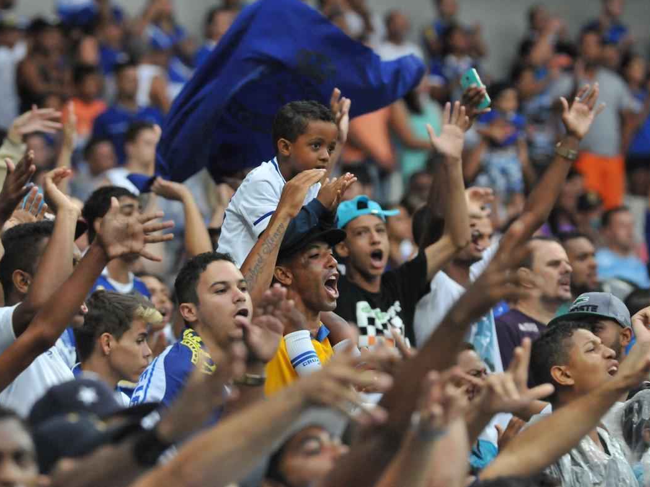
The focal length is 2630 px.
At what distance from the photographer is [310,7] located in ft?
50.6

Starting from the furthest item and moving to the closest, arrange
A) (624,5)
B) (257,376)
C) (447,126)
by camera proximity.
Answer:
(624,5) → (447,126) → (257,376)

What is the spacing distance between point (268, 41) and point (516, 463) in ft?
21.5

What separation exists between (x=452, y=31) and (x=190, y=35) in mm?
2840

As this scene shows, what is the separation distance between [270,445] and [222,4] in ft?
71.6

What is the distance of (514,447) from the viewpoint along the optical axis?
8888mm

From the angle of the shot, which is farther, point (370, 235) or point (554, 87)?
point (554, 87)

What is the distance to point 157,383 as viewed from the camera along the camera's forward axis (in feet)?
34.3

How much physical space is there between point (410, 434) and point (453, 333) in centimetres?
41

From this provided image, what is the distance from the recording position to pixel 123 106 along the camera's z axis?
22691 mm

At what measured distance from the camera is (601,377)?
11548mm

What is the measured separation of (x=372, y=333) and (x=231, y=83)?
7.15 feet

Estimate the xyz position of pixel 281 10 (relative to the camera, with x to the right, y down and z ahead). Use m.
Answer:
(-0.25, -1.34, 15.18)

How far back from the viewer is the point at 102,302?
12064 millimetres

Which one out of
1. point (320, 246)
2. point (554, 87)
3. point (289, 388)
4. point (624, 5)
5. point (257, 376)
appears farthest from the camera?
point (624, 5)

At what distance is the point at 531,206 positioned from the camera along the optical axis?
13.4m

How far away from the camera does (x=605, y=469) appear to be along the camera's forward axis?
10.8 m

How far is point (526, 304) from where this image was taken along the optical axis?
1499 centimetres

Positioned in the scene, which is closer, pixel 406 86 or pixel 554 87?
pixel 406 86

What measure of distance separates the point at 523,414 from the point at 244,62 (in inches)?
189

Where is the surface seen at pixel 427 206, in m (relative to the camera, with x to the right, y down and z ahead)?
(0.60, -0.22, 15.37)

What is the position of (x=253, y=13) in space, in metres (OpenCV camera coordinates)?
(-0.41, -1.33, 15.21)

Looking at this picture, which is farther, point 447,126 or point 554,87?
point 554,87
